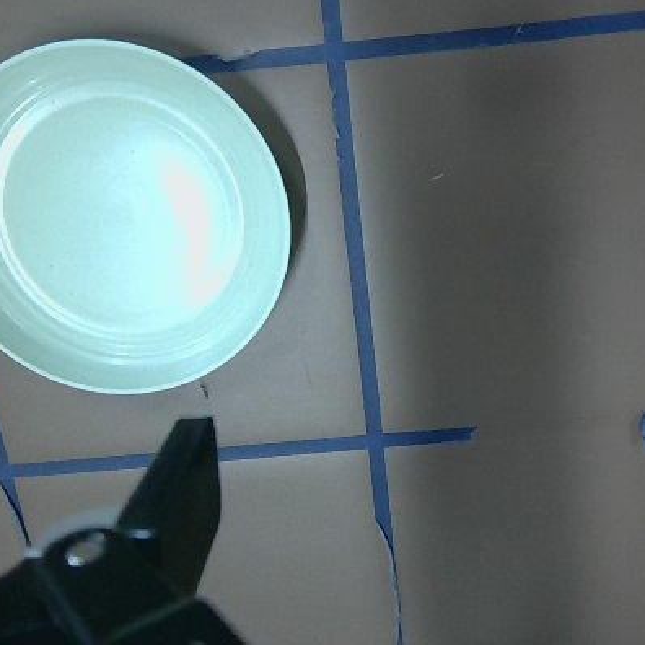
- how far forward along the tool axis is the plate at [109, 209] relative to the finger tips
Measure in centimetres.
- 27.3 cm.
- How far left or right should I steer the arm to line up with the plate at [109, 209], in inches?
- Close to 6.9 in left.
